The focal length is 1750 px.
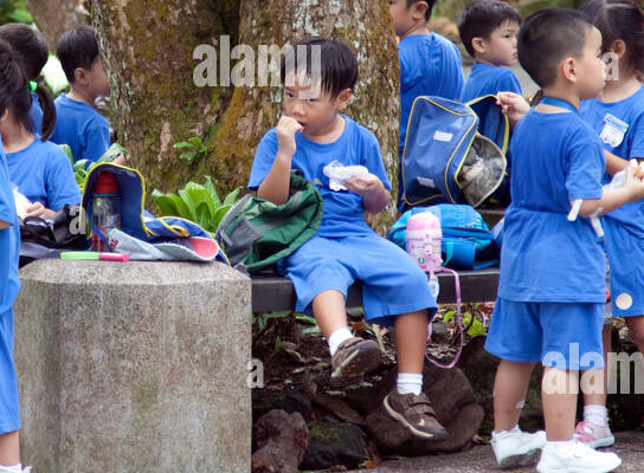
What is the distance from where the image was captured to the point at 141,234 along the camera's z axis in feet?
18.1

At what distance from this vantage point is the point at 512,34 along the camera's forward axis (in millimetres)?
6629

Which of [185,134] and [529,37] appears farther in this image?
[185,134]

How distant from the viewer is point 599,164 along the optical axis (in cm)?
539

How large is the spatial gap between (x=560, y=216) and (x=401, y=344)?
2.12 feet

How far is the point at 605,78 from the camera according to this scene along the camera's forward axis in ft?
18.5

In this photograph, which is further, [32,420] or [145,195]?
[145,195]

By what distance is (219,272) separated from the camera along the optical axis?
210 inches

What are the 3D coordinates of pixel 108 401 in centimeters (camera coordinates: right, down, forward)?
(-63, 49, 518)

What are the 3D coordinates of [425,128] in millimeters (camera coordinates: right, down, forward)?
(384, -402, 6510)

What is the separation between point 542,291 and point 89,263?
138 cm

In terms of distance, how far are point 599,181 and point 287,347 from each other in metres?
1.23

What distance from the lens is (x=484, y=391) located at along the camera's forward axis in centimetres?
605

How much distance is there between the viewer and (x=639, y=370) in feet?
20.2

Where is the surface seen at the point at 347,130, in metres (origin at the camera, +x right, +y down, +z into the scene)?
(0.08, -0.35, 5.76)

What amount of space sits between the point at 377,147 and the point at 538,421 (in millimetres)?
1183

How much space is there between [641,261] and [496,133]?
3.48 ft

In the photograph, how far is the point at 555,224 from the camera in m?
5.46

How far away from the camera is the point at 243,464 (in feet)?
17.7

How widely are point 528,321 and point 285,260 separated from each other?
794 millimetres
